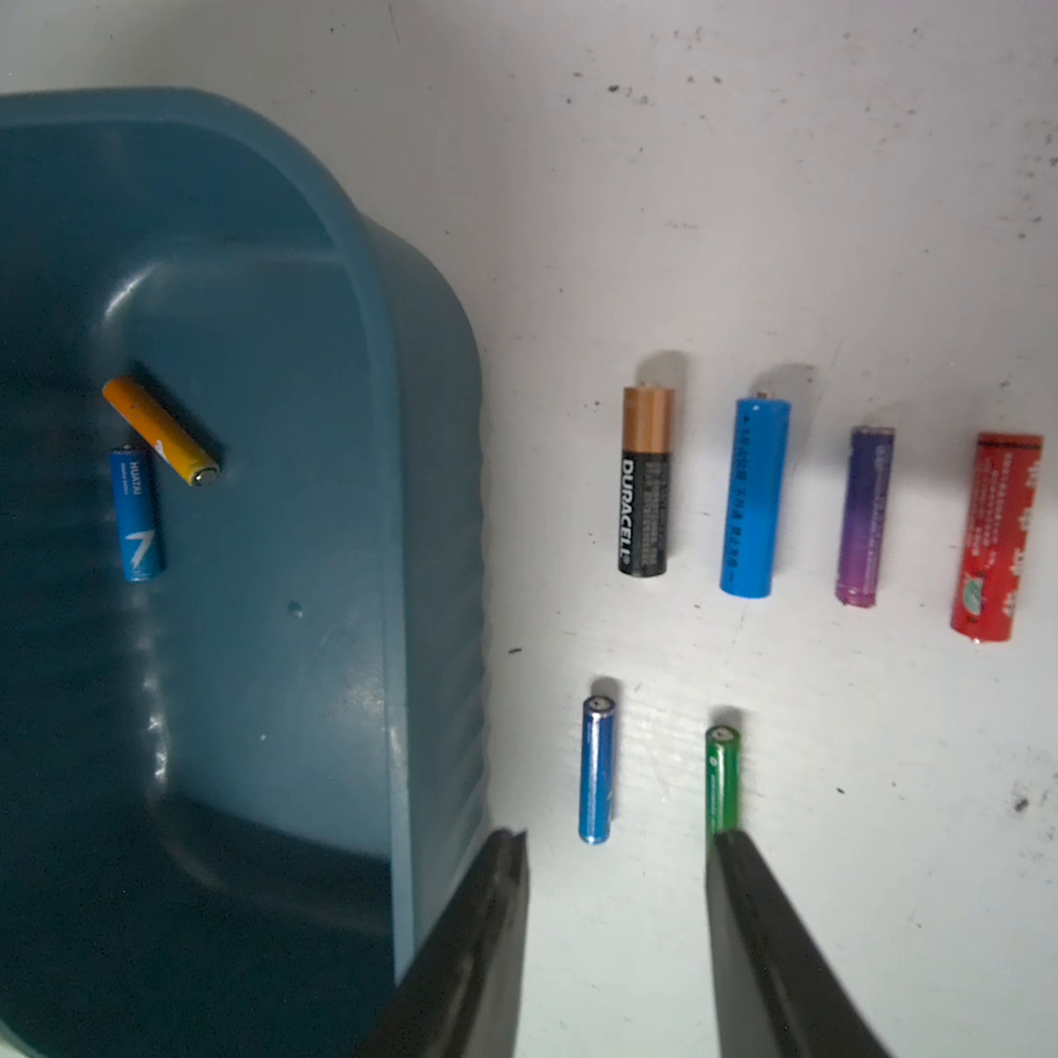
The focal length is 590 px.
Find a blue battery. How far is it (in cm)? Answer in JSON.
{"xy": [137, 515], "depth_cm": 20.2}
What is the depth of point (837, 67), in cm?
14.1
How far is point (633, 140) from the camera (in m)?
0.154
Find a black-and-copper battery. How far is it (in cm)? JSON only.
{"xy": [646, 481], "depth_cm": 15.7}
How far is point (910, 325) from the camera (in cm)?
14.7
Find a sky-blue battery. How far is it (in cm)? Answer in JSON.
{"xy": [753, 498], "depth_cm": 15.2}
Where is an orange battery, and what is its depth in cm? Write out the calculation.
Location: (158, 433)
Edge pixels: (111, 381), (208, 479)
Size in the image = √((208 - 111)² + (479 - 381)²) = 138 px
True size ≈ 4.3 cm
Distance from the camera = focal length · true size / size in the image = 590 · 4.3 / 138 = 18.4 cm
